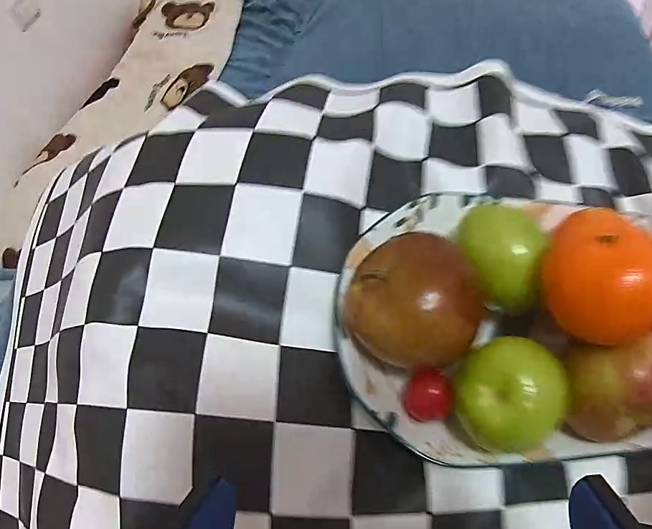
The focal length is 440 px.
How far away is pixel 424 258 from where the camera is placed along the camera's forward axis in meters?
0.195

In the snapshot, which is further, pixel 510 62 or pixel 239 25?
pixel 239 25

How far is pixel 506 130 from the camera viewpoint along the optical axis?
28.3 centimetres

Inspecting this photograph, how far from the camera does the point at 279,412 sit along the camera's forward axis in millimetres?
205

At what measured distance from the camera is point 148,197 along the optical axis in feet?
0.826

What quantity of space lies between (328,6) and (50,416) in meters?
1.255

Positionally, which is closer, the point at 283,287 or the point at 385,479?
the point at 385,479

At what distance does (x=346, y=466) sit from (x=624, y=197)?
0.273m

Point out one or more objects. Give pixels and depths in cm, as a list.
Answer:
- bear-print cloth [159, 54]: 104.2 cm
- big red-brown apple [412, 310]: 18.5 cm
- blue quilt [433, 32]: 98.5 cm
- small red fruit [430, 396]: 19.7 cm
- black-and-white checkered cloth [252, 312]: 23.1 cm
- patterned plate [379, 415]: 19.8 cm

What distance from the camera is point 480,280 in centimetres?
20.9

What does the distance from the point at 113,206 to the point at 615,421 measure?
309mm

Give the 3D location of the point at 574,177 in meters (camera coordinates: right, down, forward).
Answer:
(0.173, -0.070, 0.277)

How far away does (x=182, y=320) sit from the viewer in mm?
222

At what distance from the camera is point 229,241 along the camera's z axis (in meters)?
0.241

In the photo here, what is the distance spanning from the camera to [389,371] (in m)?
0.214

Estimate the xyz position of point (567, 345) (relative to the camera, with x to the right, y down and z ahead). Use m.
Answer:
(0.118, 0.037, 0.189)

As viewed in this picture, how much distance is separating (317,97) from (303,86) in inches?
0.98

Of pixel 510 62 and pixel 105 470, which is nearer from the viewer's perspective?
pixel 105 470
